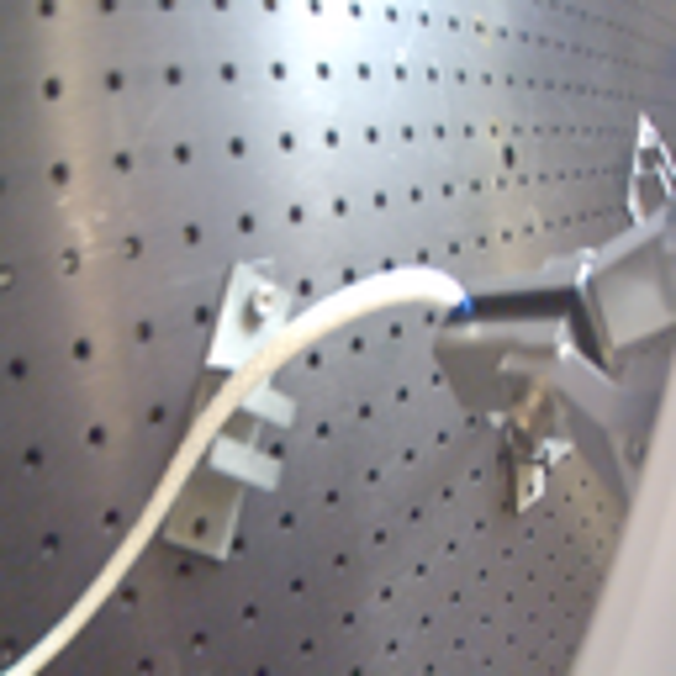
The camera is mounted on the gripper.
Input: Which would the camera see as farther away: the surface at (76,599) or the surface at (388,356)?
Output: the surface at (388,356)
Input: The surface at (34,319) is how far from the camera?
Output: about 17.6 centimeters
Input: Let me know the depth of the surface at (308,382).
Output: about 24.6 centimeters
Input: If you stretched a string from the surface at (192,382) straight to the surface at (308,382), how long would it be?
Output: about 5.5 centimeters
Input: What is the depth value of the surface at (192,382)?
Output: about 21.3 centimeters
